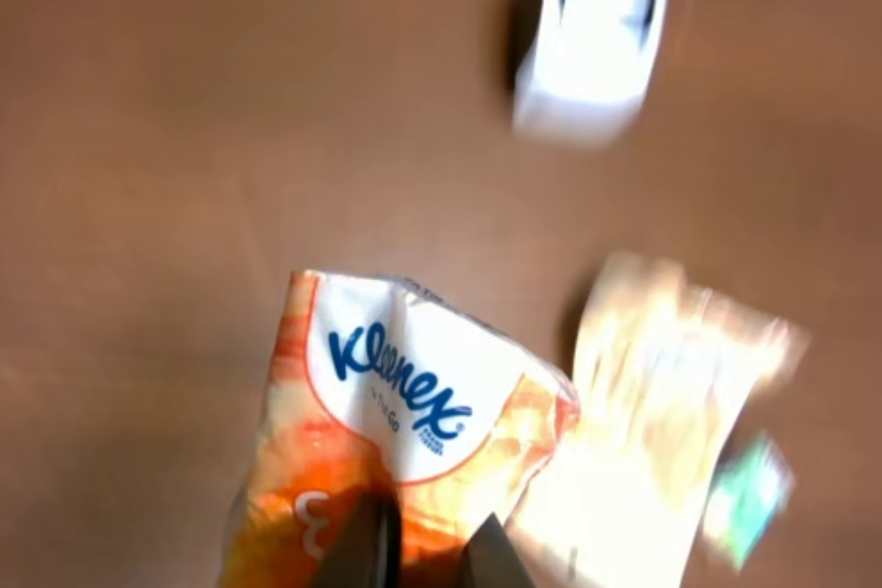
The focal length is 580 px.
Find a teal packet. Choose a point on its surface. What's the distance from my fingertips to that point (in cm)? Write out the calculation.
Where the fingertips would meet: pixel (414, 527), depth ≈ 9.5 cm
Teal packet: pixel (752, 481), depth ≈ 41.3 cm
Forward = object depth - fingertip depth = 41.3 - 9.5 = 31.8 cm
Right of the fingertips ≈ 23.9 cm
Down from the fingertips ≈ 8.1 cm
Distance = √(forward² + right² + down²) = √(31.8² + 23.9² + 8.1²) = 40.6 cm
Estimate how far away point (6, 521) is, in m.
0.327
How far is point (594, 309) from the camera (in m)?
0.393
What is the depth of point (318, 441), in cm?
9.9
